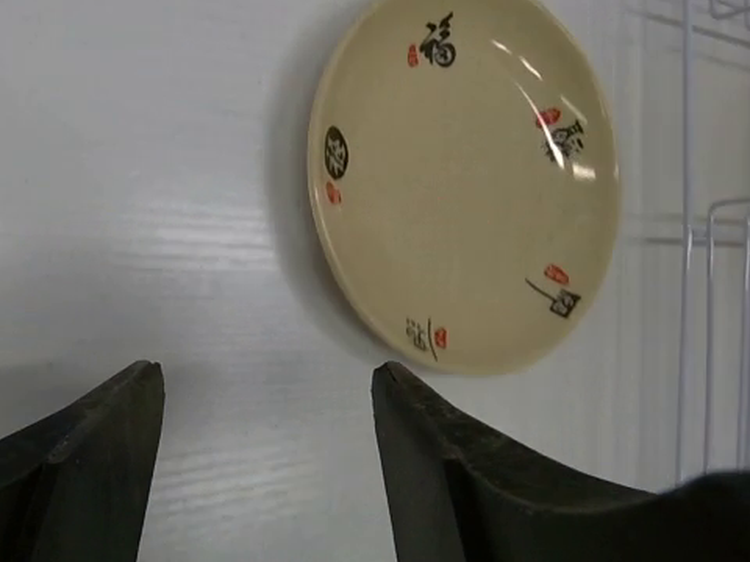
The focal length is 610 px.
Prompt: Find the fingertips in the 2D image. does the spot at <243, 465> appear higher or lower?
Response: lower

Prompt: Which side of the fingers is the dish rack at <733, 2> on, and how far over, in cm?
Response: right 24.0 cm

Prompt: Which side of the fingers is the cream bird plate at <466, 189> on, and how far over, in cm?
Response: right 7.4 cm

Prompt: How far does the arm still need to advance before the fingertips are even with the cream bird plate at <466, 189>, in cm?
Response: 10.4 cm

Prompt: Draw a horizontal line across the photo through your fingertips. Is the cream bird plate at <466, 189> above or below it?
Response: above

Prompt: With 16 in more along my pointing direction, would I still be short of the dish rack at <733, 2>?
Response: no

